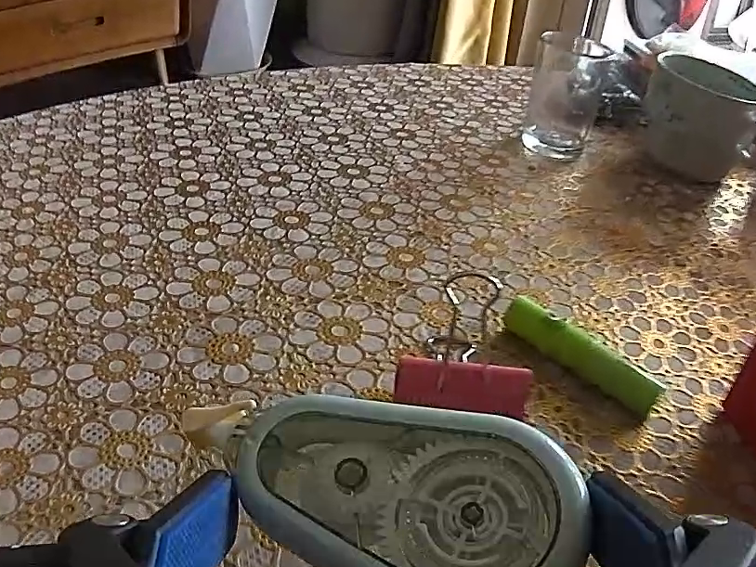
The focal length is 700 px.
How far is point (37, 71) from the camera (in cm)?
127.8
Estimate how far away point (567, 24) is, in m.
1.65
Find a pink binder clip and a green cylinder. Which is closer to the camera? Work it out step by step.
Pink binder clip: pixel (464, 384), depth ≈ 25.5 cm
Green cylinder: pixel (582, 354), depth ≈ 29.2 cm
Compare the depths: 25.5 < 29.2
Closer to the camera: pink binder clip
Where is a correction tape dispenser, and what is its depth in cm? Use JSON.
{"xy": [417, 515], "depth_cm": 13.3}
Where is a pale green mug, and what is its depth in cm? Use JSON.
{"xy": [700, 128], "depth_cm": 43.6}
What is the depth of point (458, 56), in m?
1.62
